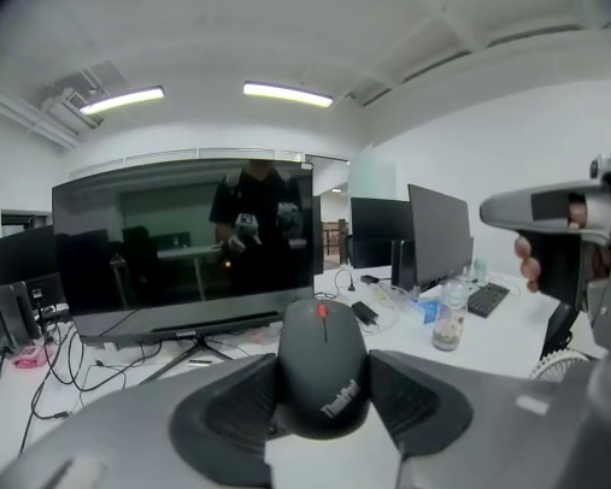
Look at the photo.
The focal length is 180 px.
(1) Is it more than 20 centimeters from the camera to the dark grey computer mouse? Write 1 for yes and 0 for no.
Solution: 0
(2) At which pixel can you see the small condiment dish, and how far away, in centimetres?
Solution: Small condiment dish not found
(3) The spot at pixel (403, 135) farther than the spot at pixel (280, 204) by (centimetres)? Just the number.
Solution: 200.4
